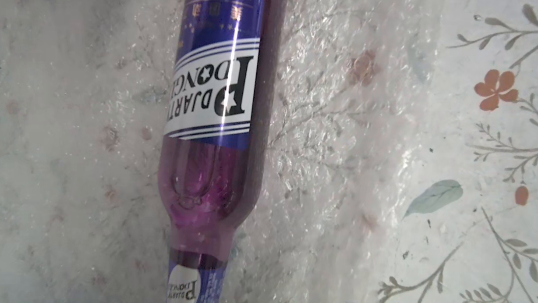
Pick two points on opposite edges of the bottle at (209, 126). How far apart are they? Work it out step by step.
Physical size ≈ 4.7 cm
Edges: (166, 121), (267, 134)
Size in the image = √((267 − 166)² + (134 − 121)²) = 102 px
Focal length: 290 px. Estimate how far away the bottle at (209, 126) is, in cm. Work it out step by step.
Distance from the camera = focal length × physical size / size in the image = 290 × 4.7 / 102 = 13.4 cm
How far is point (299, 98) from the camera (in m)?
0.167
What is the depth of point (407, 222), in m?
0.151
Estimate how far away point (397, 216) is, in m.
0.152
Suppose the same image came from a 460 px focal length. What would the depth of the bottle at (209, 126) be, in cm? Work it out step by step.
Distance from the camera = focal length × physical size / size in the image = 460 × 4.7 / 102 = 21.2 cm
